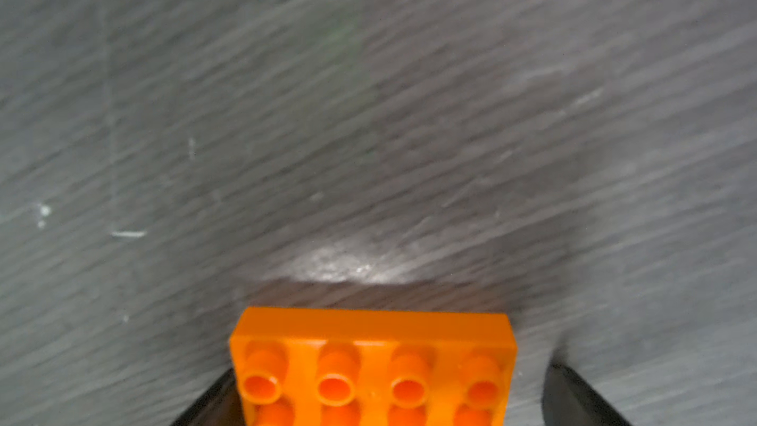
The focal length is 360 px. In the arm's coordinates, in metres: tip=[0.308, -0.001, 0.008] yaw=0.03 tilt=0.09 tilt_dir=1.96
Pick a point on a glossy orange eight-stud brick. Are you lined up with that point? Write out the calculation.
Glossy orange eight-stud brick: pixel (374, 383)
Going straight down, the gripper lands at: (414, 382)
Gap right in the picture ≈ -0.009 m
Gap up in the picture ≈ 0.014 m
Picture right, in the arm's axes = (cos(yaw), sin(yaw)) = (cos(0.03), sin(0.03)) = (1.000, 0.030)
Picture up, in the arm's axes = (-sin(yaw), cos(yaw)) = (-0.030, 1.000)
Move = gap right · picture right + gap up · picture up = -0.009 · (1.000, 0.030) + 0.014 · (-0.030, 1.000) = (-0.009, 0.014) m
New position = tip + move = (0.308, -0.001) + (-0.009, 0.014) = (0.299, 0.013) m
Distance to move = √((-0.009)² + 0.014²) = 0.017 m
Lined up (within 0.02 m)? 0.017 < 0.02, so yes
